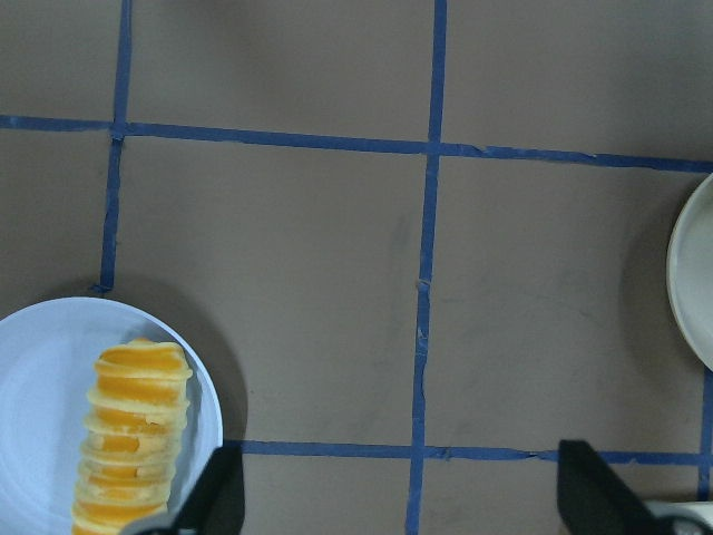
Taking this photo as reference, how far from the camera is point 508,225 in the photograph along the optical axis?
40.6 cm

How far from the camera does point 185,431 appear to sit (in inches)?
15.30

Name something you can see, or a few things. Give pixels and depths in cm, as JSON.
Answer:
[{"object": "bread", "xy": [128, 457], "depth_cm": 34.1}]

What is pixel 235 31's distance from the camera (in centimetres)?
39.2

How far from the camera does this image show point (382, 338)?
0.401 metres

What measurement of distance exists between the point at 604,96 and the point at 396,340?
0.254 m

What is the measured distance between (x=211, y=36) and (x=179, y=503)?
35.1 cm

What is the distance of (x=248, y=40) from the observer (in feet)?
1.289

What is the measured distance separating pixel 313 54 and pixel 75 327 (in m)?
0.270

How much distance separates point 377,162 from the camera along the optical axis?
1.311 ft

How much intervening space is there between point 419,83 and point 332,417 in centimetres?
26.7

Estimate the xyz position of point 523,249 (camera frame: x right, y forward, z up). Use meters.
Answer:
(0.130, 0.407, 0.016)

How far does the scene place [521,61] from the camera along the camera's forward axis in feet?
1.330

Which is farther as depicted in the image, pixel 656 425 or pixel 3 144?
pixel 656 425

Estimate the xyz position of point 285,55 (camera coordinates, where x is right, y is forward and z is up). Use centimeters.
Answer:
(-5.5, 39.5, 16.3)

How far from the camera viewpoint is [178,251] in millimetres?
391
